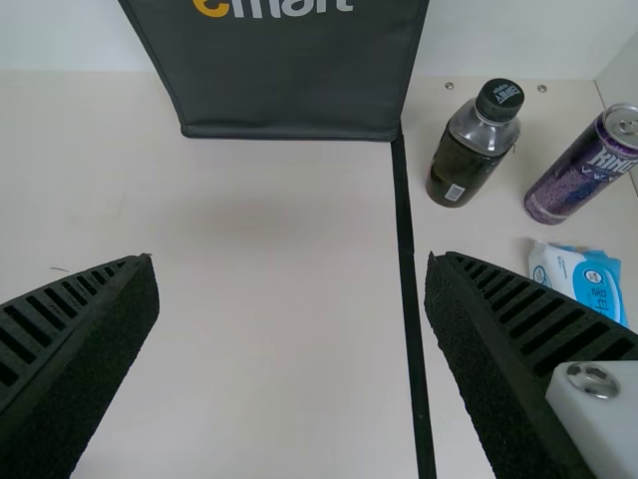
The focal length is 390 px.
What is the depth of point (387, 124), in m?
0.53
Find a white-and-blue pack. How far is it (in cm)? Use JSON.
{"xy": [585, 276], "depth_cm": 42.2}
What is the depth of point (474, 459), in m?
0.39
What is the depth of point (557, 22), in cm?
53.1
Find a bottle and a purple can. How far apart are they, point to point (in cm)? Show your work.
Bottle: pixel (481, 132), depth ≈ 39.3 cm
Purple can: pixel (603, 154), depth ≈ 37.7 cm
Offset across the image ≈ 11.6 cm
Depth offset = 39.3 − 37.7 = 1.6 cm
Straight-line distance = √(offset across the image² + depth offset²) = √(11.6² + 1.6²) = 11.7 cm
